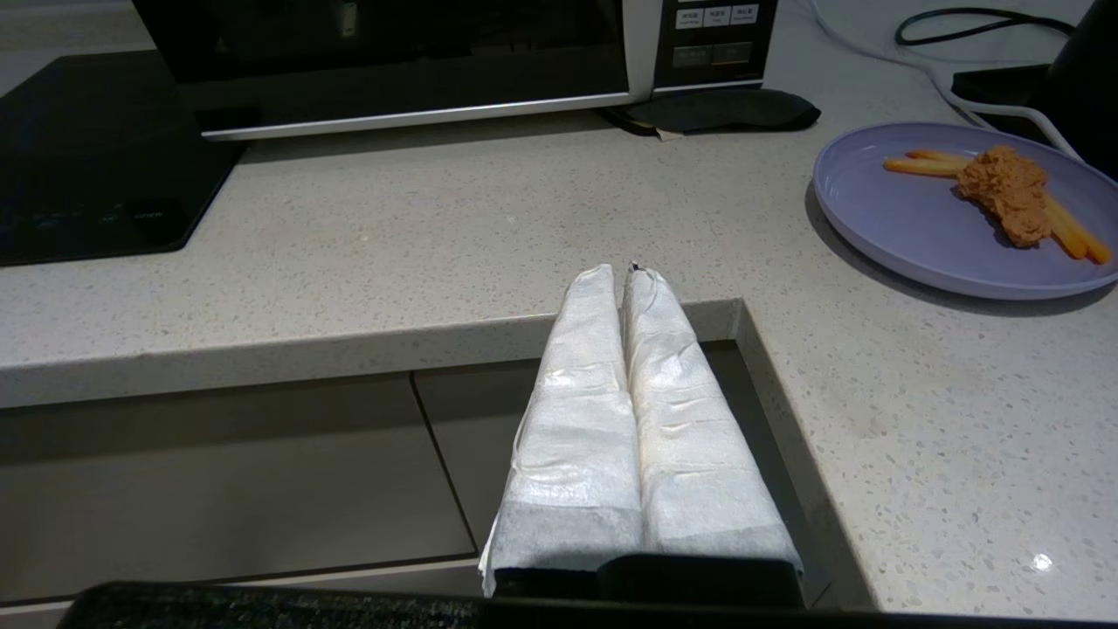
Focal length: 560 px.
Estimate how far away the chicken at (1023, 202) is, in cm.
39.1
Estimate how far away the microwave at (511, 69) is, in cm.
45.8
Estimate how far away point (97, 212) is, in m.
0.444
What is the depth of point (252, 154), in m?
0.511
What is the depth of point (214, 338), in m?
0.349
